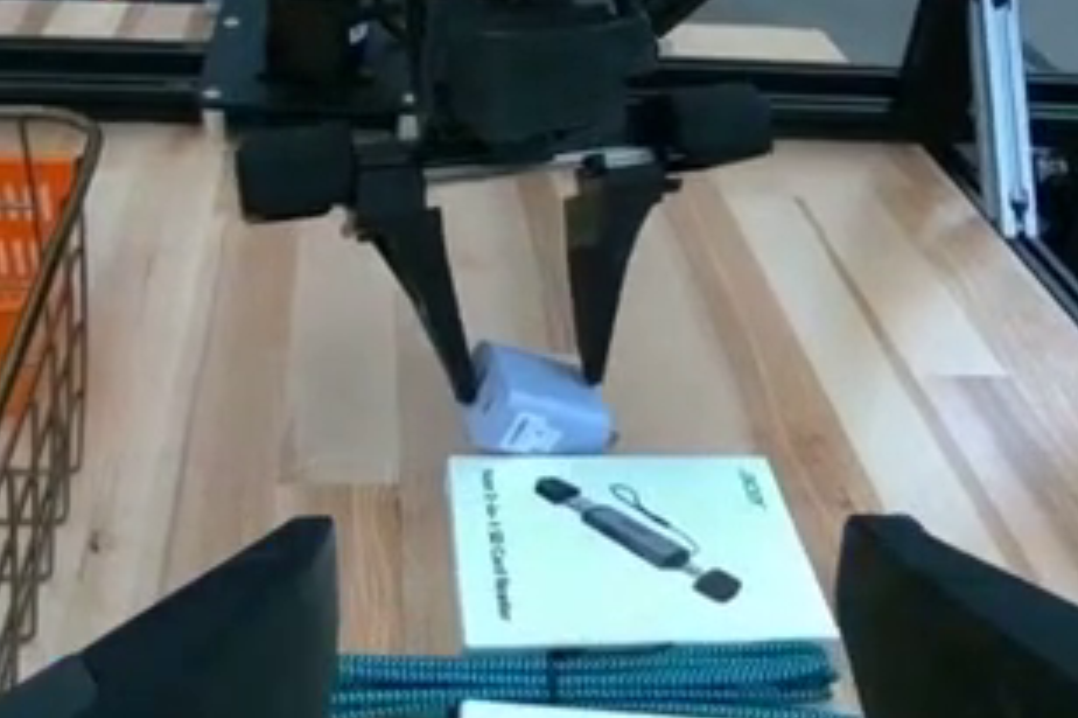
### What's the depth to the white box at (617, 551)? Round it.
37 cm.

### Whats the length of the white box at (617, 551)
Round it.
11 cm.

